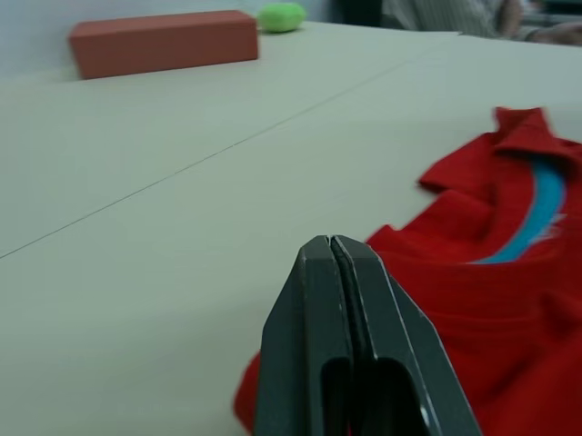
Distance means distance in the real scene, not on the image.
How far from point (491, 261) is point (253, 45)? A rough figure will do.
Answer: 17in
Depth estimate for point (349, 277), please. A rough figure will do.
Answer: 3in, roughly.
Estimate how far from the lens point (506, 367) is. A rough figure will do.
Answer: Around 5in.
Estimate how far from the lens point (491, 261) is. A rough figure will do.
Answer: Roughly 6in from the viewpoint.
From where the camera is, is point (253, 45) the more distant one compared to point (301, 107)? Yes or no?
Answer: Yes
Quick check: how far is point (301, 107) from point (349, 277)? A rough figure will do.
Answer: That's roughly 12in.
